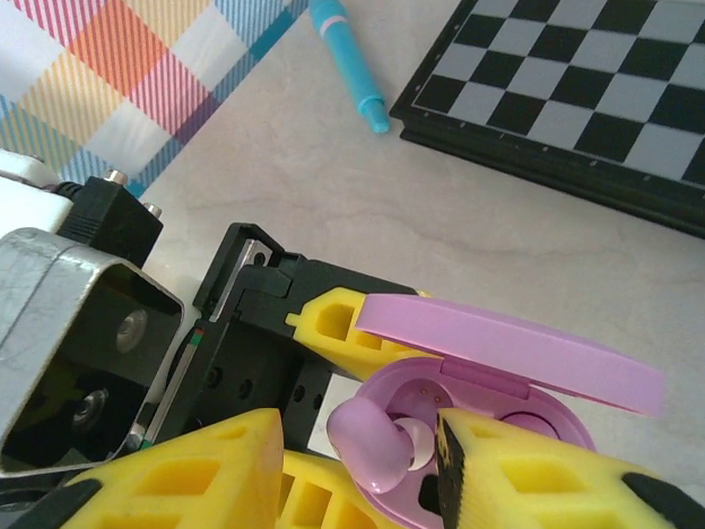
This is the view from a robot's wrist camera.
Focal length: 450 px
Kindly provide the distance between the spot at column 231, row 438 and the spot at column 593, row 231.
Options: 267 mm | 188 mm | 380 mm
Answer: 380 mm
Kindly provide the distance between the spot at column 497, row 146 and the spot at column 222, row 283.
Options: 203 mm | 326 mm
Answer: 326 mm
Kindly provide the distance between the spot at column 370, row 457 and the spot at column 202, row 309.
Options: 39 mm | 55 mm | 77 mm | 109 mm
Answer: 77 mm
